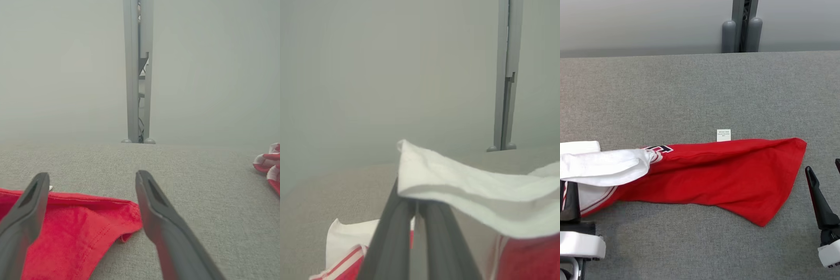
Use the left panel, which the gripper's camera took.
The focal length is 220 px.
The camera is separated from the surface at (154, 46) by 62.5 cm.
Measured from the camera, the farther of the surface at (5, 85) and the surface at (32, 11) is the surface at (5, 85).
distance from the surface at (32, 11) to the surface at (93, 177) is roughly 56.1 cm
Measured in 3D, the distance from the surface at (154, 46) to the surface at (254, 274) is 56.8 cm.
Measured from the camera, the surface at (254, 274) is 19.6 cm away.
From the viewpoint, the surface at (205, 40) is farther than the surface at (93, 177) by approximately 29.8 cm.
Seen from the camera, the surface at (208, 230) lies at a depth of 23.4 cm.
